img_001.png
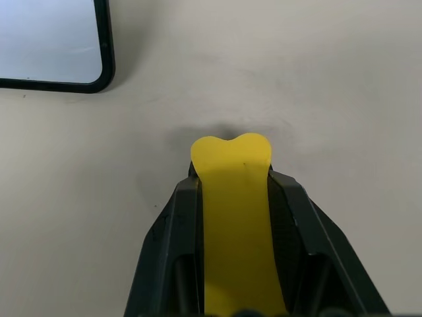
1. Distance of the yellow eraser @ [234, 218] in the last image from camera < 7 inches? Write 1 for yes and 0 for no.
1
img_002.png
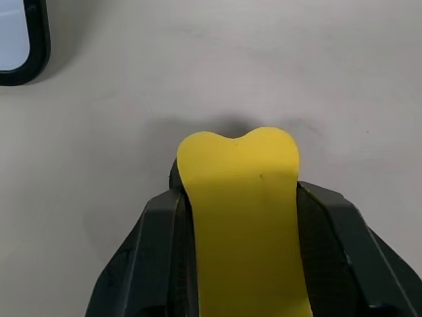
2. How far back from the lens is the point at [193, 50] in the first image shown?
4.8 inches
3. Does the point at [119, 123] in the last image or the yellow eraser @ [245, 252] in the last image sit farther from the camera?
The point at [119, 123] in the last image
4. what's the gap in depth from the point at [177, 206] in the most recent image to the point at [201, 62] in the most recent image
1.6 inches
